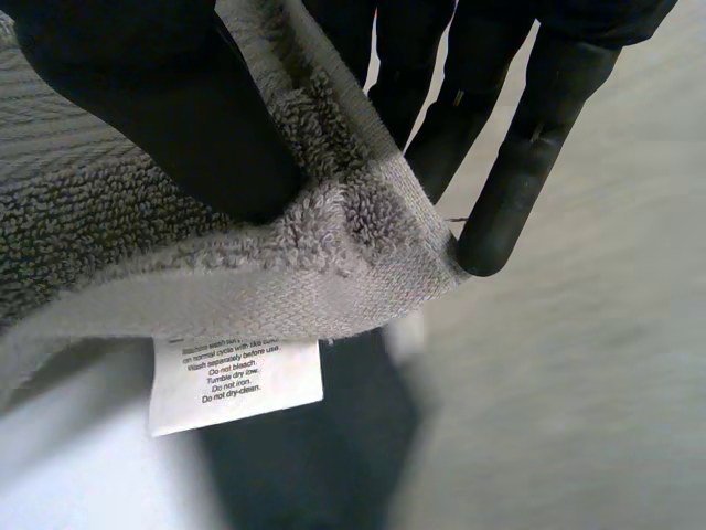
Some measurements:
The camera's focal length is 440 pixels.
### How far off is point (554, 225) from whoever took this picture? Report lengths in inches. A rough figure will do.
Its depth is about 22 in.

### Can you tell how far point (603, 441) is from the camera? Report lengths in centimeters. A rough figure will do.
I'd estimate 62 cm.

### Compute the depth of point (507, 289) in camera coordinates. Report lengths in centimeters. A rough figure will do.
60 cm, roughly.

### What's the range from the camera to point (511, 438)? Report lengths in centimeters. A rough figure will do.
That's 67 cm.

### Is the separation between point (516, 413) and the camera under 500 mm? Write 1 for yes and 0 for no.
0

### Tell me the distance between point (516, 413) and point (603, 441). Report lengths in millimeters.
roughly 121 mm

